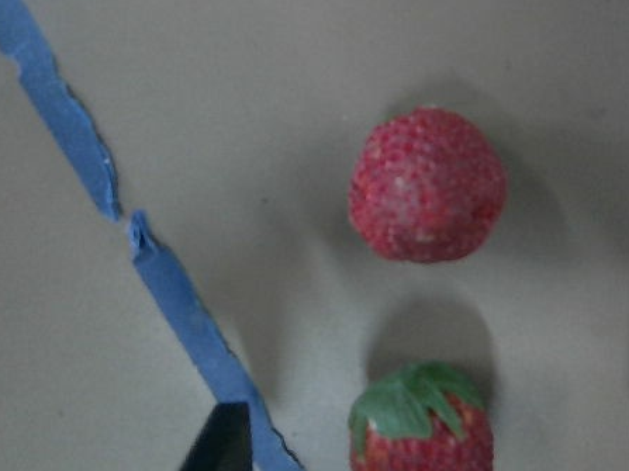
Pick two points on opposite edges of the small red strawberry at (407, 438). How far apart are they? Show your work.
Real size ≈ 3.0 cm
Edges: (352, 438), (491, 438)
Apparent size = 491 − 352 = 139 px
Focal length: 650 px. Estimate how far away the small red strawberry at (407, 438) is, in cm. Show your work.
Depth = focal length × real size ÷ apparent size = 650 × 3.0 ÷ 139 = 14.0 cm
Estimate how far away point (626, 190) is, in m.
0.147
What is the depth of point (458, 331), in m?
0.154
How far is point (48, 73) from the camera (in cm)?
14.1
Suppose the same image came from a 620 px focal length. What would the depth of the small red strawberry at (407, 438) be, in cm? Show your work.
Depth = focal length × real size ÷ apparent size = 620 × 3.0 ÷ 139 = 13.4 cm
